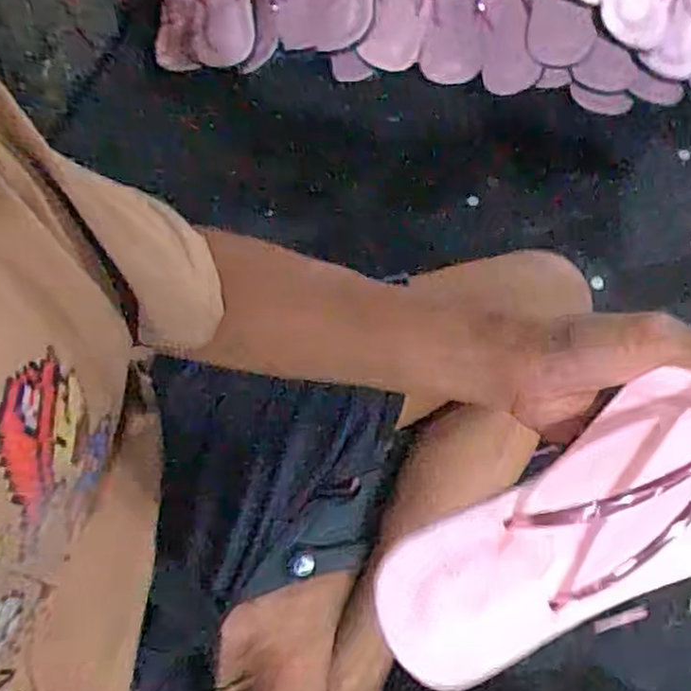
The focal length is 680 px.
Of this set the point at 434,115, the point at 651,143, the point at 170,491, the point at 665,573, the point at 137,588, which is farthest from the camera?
the point at 434,115

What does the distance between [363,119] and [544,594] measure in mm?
614

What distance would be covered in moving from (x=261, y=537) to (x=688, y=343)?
32.6cm

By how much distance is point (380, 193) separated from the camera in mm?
820

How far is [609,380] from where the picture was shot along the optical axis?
329 millimetres

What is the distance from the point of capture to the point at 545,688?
505mm

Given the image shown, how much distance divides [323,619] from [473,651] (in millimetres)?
198

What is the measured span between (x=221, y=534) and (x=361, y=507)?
0.322 ft

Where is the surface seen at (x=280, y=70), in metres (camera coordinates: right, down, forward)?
(-0.068, -0.314, 0.788)

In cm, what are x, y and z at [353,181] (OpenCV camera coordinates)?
(1.5, -19.8, 82.4)

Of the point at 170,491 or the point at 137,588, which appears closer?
the point at 137,588

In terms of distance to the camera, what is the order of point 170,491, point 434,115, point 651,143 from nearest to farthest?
point 170,491 → point 651,143 → point 434,115

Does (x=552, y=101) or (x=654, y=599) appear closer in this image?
(x=654, y=599)

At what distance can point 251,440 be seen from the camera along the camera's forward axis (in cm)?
50.4

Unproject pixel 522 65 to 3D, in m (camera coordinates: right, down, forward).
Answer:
(0.194, -0.303, 0.708)

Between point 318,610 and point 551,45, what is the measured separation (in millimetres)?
584

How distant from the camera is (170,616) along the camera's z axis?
0.486 metres

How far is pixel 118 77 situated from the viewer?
840 millimetres

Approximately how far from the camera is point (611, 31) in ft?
2.074

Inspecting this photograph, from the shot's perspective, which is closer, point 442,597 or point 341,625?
point 442,597

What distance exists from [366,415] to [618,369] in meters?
0.222

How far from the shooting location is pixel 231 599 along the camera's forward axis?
0.494m

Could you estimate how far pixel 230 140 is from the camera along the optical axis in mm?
849
